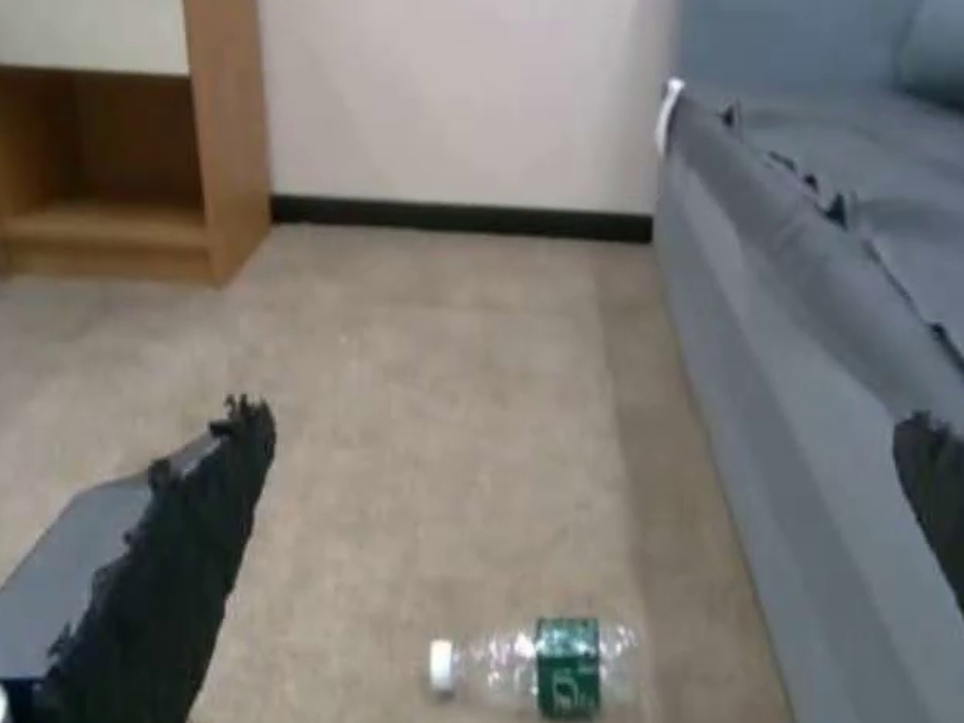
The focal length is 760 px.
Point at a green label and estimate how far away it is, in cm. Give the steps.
Pixel: (566, 639)
Edge pixels: (538, 669), (599, 667)
Size in the image = √((599 − 538)² + (669 − 667)²) = 61 px
True size ≈ 5.1 cm
Distance = focal length × true size / size in the image = 760 × 5.1 / 61 = 63.5 cm
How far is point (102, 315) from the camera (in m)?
1.24
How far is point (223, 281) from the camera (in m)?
1.36
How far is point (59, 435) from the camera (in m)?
0.96
